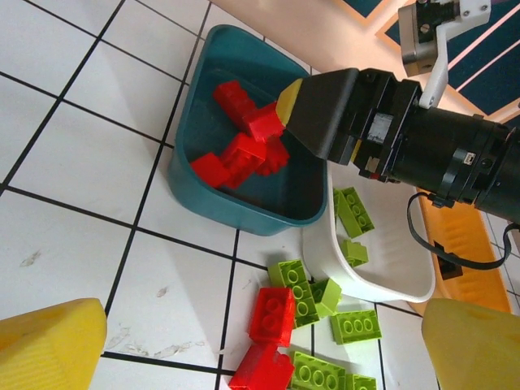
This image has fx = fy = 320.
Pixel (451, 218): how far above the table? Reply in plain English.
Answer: Its height is 2.4 cm.
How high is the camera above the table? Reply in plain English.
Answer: It's 27.5 cm up.
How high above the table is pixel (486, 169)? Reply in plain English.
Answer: Its height is 21.1 cm.
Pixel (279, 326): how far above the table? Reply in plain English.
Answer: It's 2.9 cm up.
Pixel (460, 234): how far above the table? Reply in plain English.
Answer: It's 2.9 cm up.
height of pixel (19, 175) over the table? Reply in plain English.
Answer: Its height is 0.0 cm.
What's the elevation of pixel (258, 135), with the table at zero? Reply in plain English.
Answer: It's 7.4 cm up.
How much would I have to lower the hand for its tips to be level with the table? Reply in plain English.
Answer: The drop is 19.2 cm.
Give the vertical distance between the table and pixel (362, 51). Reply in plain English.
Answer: It's 6.8 cm up.
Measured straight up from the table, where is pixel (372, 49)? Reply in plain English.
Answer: Its height is 8.1 cm.
